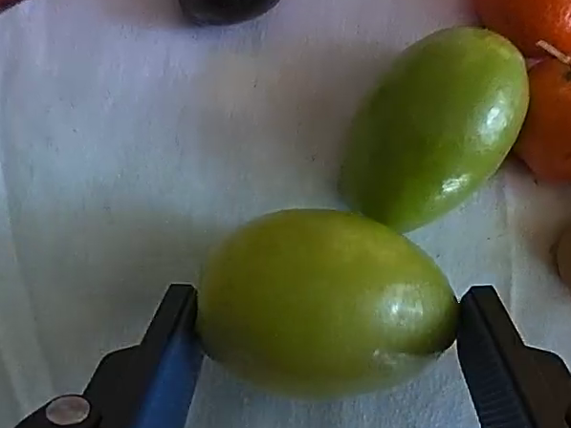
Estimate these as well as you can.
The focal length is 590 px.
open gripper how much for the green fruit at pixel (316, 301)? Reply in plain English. The width of the green fruit at pixel (316, 301) is 3.5 centimeters.
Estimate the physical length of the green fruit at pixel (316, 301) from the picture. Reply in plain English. The span of the green fruit at pixel (316, 301) along its longest direction is 5.0 centimeters.
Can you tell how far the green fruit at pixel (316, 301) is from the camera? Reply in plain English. The distance from the camera to the green fruit at pixel (316, 301) comes out to 10.0 centimeters.
